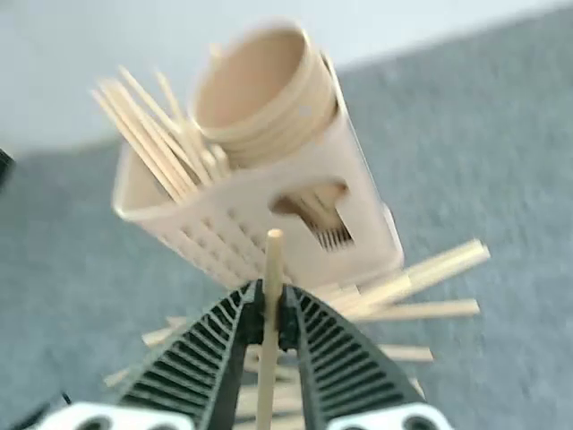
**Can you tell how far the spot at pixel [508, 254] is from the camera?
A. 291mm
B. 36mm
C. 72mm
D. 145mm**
A.

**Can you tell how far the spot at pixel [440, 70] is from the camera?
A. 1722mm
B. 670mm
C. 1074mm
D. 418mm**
D.

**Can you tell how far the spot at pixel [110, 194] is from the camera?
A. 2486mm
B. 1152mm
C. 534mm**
C.

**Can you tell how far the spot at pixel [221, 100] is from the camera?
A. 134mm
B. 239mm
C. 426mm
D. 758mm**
B.

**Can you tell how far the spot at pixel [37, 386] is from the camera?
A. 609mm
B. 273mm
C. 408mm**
C.

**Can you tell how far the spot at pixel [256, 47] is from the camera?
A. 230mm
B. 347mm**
A.

